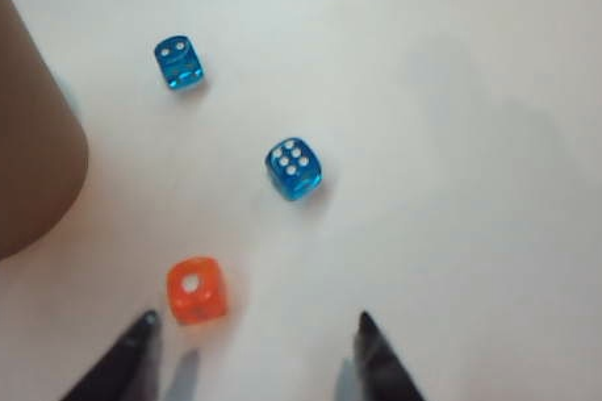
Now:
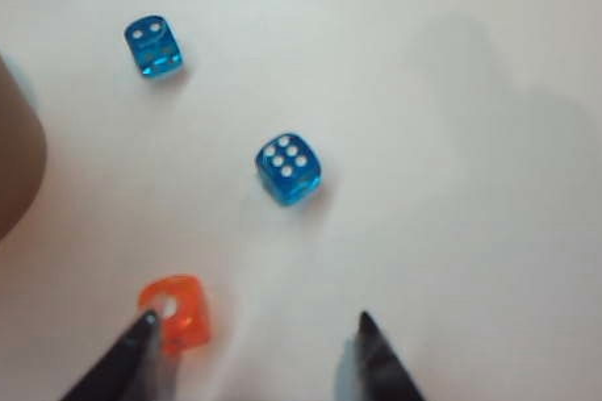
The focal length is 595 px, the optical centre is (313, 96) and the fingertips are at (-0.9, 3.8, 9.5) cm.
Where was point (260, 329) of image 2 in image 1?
[268, 308]
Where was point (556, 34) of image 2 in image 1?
[534, 51]
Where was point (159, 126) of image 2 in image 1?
[183, 132]
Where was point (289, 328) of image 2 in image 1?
[293, 304]
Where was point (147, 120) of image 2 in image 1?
[173, 126]
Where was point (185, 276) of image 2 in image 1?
[206, 258]
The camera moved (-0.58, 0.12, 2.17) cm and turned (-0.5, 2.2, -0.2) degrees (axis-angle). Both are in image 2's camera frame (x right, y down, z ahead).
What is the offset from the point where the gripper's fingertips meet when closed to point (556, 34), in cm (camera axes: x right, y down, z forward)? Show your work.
Same point in image 1: (534, 51)
Lens distortion: small
Without the rotation = (534, 51) rotated by (0.5, -2.2, 0.2) degrees = (509, 47)
Shift in x = 509 - 556 = -47 px
Pixels from centre = 509 - 313 = 196 px
Depth = (focal length * move right - pixels from centre * move ahead) / shift = (595 * (-0.58) - 196 * 2.17) / (-47) = (-345.1 - 425.32) / (-47) = -770.42 / (-47) = 16.4 cm
Right of the camera = (x - centre x) * depth / focal length = (556 - 313) * 16.4 / 595 = 6.7 cm
Down from the camera = (y - centre y) * depth / focal length = (34 - 96) * 16.4 / 595 = -1.7 cm
Offset = (right, down, depth) - fingertips = (6.7, -1.7, 16.4) - (-0.9, 3.8, 9.5) = (7.6, -5.5, 6.9) cm
Would the fingertips close on that exact spot? no
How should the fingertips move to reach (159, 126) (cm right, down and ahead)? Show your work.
Same point in image 1: (183, 132)
Lens distortion: small
Without the rotation = (183, 132) rotated by (0.5, -2.2, 0.2) degrees = (159, 127)
Shift in y = 127 - 126 = 1 px, too small to triangulate
Depth by eye ~ 15.4 cm
Right of the camera = (x - centre x) * depth / focal length = (159 - 313) * 15.4 / 595 = -4.0 cm
Down from the camera = (y - centre y) * depth / focal length = (126 - 96) * 15.4 / 595 = 0.8 cm
Offset = (right, down, depth) - fingertips = (-4.0, 0.8, 15.4) - (-0.9, 3.8, 9.5) = (-3.1, -3.0, 5.9) cm
Would the fingertips close on that exact spot? no
